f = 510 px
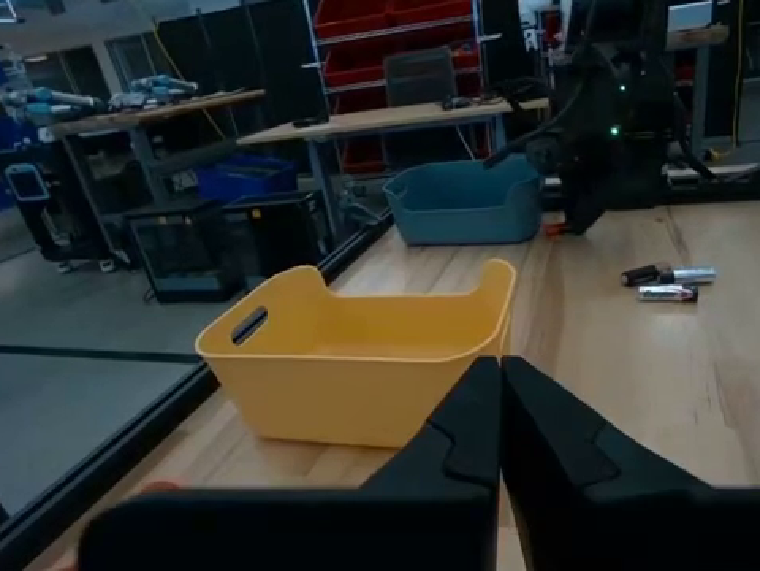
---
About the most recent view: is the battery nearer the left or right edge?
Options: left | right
right
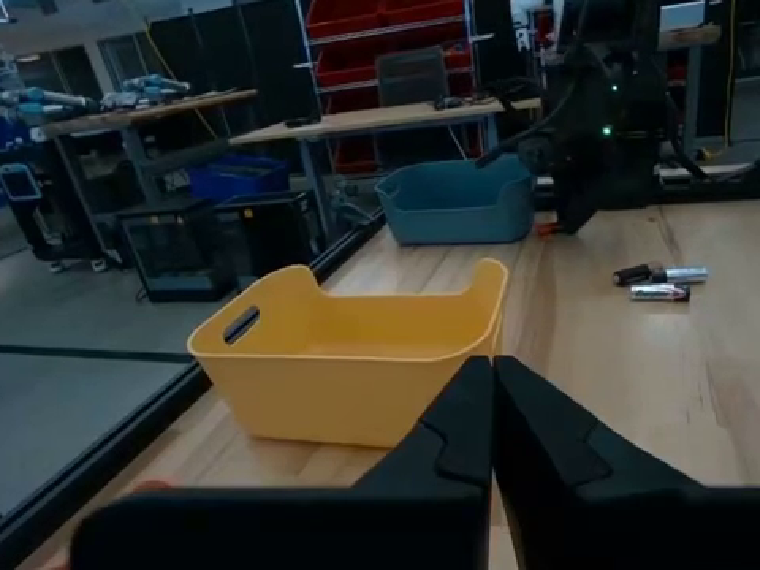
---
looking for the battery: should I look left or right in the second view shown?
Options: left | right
right
